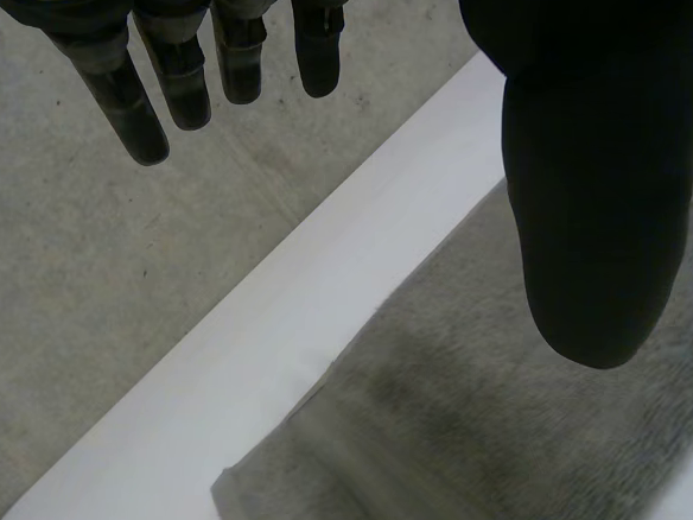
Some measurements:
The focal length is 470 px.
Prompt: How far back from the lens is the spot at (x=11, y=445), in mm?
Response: 553

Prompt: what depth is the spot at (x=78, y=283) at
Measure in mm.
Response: 576

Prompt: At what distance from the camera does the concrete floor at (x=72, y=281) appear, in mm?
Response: 572

